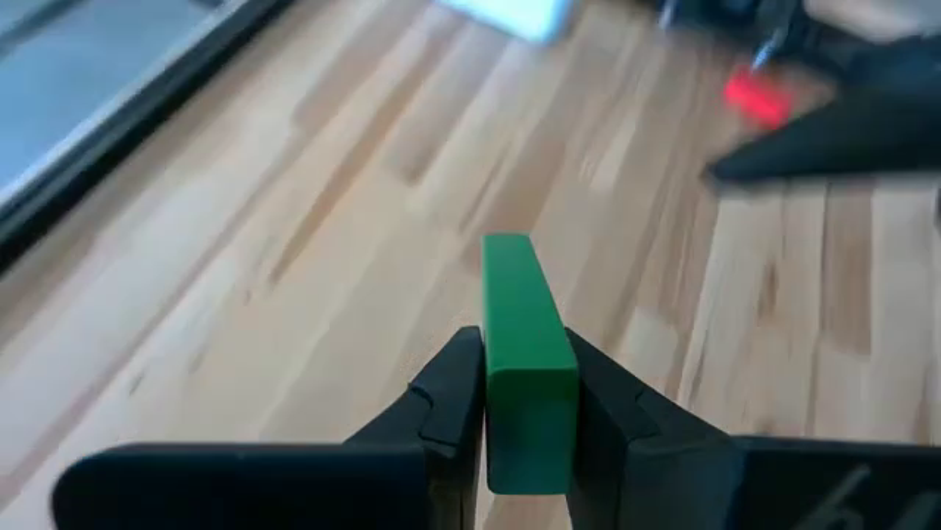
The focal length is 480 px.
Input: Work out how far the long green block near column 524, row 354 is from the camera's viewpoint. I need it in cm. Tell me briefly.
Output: The depth of the long green block near column 524, row 354 is 8.2 cm.
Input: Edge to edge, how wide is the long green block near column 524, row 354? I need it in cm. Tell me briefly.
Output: The long green block near column 524, row 354 is roughly 1.5 cm across.
